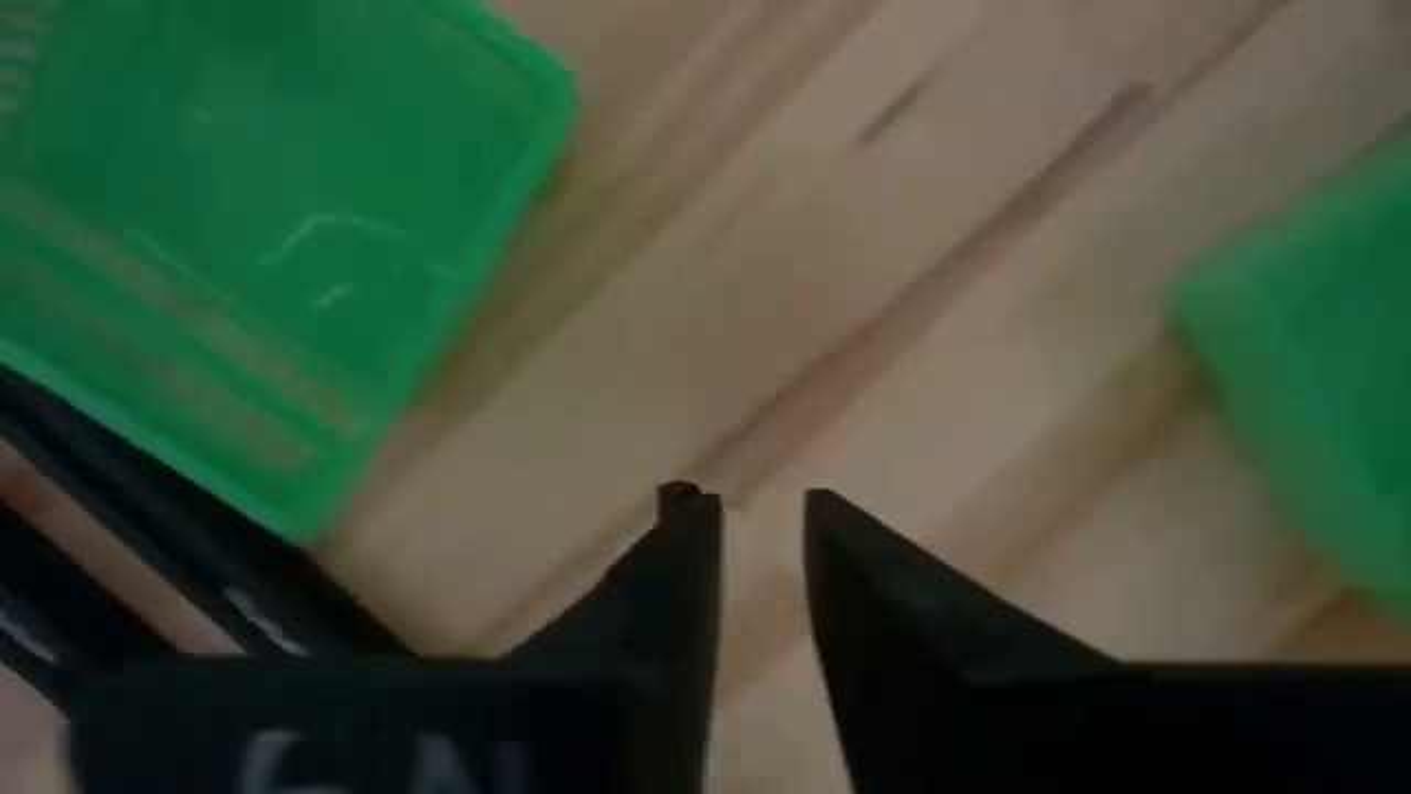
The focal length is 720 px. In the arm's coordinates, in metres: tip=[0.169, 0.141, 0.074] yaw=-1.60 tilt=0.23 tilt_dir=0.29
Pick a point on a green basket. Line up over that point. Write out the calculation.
Green basket: at (276, 155)
Where the gripper would land: (772, 433)
Error right in the picture ≈ -0.129 m
Error up in the picture ≈ 0.074 m
Picture right, in the arm's axes = (cos(yaw), sin(yaw)) = (cos(-1.60), sin(-1.60)) = (-0.029, -1.000)
Picture up, in the arm's axes = (-sin(yaw), cos(yaw)) = (1.000, -0.029)
Move = error right · picture right + error up · picture up = -0.129 · (-0.029, -1.000) + 0.074 · (1.000, -0.029) = (0.078, 0.127) m
New position = tip + move = (0.169, 0.141) + (0.078, 0.127) = (0.247, 0.268) m
Length of the move = √(0.078² + 0.127²) = 0.149 m
Already lined up (within 0.02 m)? 0.149 ≥ 0.02, so no
